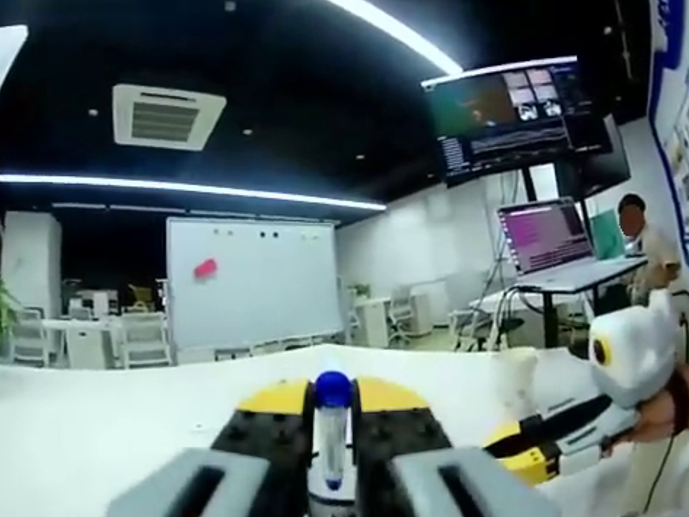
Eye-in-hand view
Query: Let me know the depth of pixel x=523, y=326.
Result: about 89.7 inches
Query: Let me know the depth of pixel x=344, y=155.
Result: about 157.6 inches
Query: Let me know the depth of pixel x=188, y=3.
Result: about 49.0 inches
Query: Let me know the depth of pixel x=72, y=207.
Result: about 154.5 inches
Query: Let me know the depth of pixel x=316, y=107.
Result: about 111.2 inches
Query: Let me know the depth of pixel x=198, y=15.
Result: about 54.1 inches
